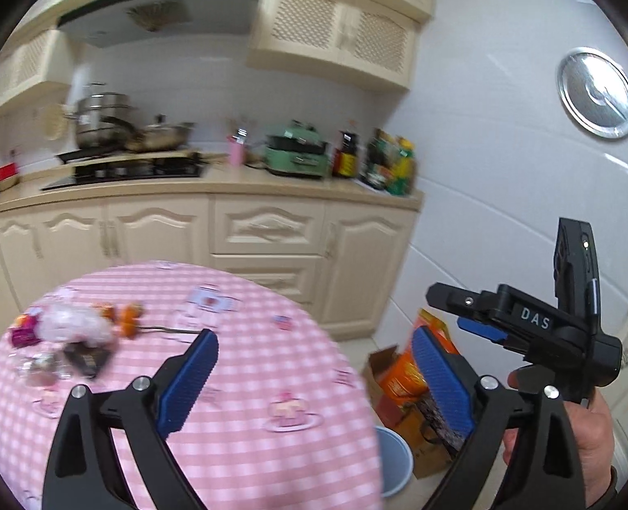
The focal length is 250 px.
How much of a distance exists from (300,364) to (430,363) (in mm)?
221

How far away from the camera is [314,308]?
1.095 m

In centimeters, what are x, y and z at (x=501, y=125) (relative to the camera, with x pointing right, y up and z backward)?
(61.2, 43.0, -57.3)

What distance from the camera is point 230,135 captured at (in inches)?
41.56

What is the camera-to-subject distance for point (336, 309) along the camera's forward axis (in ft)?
3.734

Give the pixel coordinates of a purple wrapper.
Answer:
(23, 335)

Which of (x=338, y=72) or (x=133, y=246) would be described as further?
(x=338, y=72)

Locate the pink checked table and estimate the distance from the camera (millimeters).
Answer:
(271, 355), 289 millimeters

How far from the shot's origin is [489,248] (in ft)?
2.218

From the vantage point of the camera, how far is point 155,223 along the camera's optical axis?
72.1 centimetres

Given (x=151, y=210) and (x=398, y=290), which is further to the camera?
(x=398, y=290)

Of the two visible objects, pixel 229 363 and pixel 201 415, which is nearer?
pixel 201 415

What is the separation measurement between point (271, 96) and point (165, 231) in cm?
86.9

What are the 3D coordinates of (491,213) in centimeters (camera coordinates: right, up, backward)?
(57.6, 13.9, -66.7)

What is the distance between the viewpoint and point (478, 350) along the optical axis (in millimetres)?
686

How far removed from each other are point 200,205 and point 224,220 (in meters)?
0.096

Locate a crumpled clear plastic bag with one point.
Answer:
(76, 325)

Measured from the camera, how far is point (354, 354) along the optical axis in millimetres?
1214

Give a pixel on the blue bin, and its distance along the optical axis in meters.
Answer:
[393,458], 0.569 meters

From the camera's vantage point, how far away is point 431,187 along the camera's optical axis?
0.928 metres

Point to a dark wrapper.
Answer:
[86, 357]

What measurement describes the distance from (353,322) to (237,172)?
0.874m
